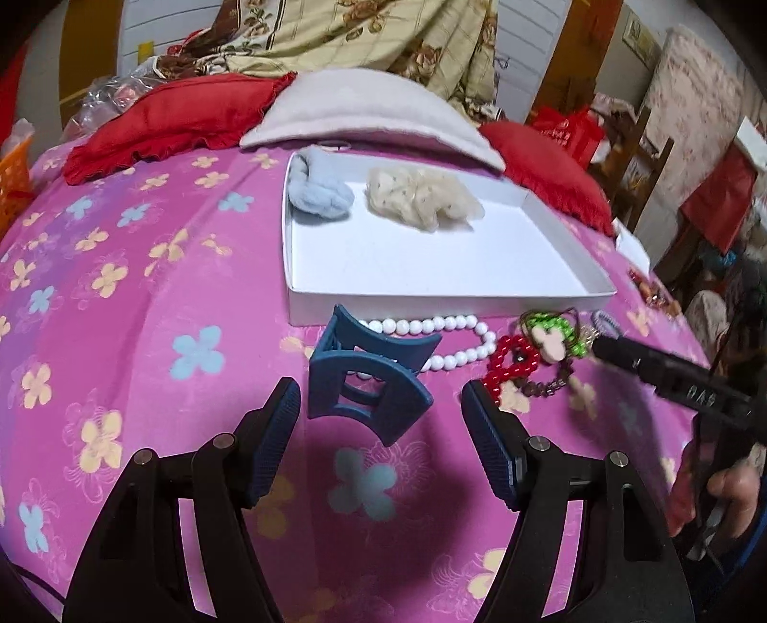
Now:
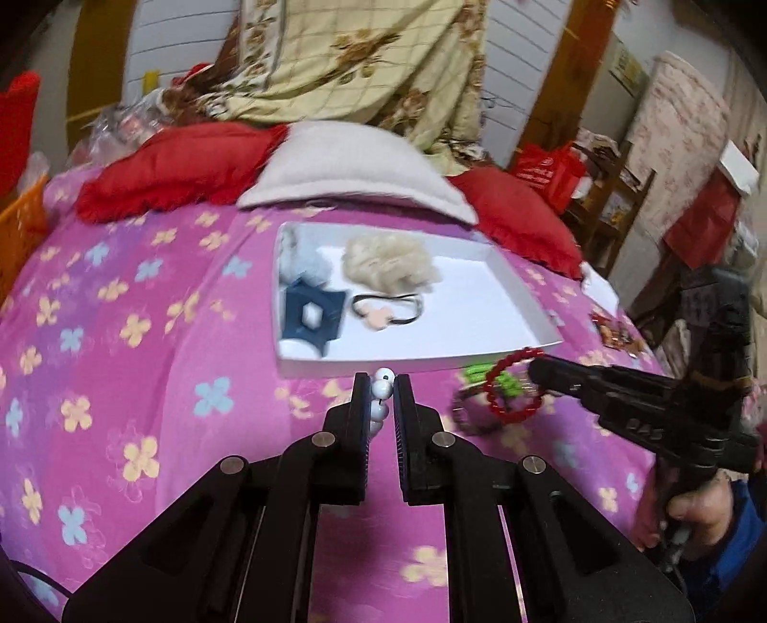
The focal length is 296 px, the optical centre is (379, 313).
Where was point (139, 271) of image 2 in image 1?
[123, 217]
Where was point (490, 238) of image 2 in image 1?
[520, 186]
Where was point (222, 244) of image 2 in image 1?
[220, 181]
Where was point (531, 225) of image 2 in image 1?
[561, 176]
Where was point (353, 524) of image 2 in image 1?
[399, 529]
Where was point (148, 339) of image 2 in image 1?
[122, 287]
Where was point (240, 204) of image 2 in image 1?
[242, 144]
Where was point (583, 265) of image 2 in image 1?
[615, 222]
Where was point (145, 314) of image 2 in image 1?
[123, 260]
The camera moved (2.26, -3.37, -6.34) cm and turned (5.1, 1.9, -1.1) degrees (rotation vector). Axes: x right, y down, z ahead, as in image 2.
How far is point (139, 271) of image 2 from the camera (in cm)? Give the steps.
In image 1: (123, 217)
Lens distortion: too large to triangulate
Estimated depth ~ 26.7 cm
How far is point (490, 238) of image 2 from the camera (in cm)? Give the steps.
In image 1: (520, 186)
Lens distortion: too large to triangulate
Estimated depth ~ 55.0 cm
